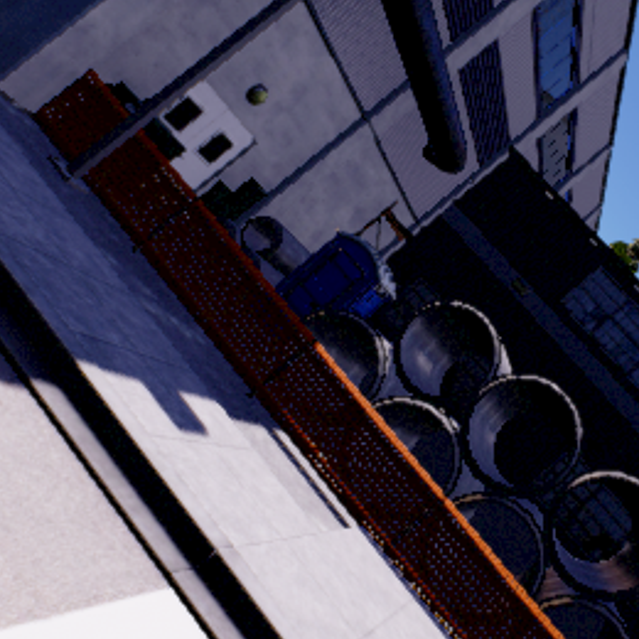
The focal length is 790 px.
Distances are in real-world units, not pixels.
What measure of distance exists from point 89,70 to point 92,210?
8.85ft

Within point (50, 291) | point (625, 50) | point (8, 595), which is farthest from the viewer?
point (625, 50)

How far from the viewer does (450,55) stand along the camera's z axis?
67.0 ft

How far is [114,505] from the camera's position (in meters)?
6.40

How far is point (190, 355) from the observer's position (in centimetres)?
1117

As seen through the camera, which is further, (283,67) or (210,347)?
(283,67)

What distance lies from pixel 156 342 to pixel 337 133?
12.3m

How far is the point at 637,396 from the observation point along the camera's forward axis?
1863 cm

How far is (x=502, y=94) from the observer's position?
24.4 metres

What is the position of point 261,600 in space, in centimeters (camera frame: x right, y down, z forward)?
(-39, 221, 639)

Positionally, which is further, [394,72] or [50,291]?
[394,72]

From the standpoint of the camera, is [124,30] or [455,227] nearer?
[124,30]

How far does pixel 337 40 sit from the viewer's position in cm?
1770

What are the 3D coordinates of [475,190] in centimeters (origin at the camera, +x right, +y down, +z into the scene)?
(434, -352, 2106)

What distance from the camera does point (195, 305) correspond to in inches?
496

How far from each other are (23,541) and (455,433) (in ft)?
28.3

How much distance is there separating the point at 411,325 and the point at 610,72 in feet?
59.7

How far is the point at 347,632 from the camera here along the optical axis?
24.4ft

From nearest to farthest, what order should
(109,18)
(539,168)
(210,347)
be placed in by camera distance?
1. (210,347)
2. (109,18)
3. (539,168)

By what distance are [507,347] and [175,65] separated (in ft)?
33.1

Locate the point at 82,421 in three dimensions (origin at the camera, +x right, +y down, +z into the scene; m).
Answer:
(-1.81, 0.83, 6.97)

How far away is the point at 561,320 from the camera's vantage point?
1960 cm

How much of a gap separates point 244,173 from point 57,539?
49.0 feet
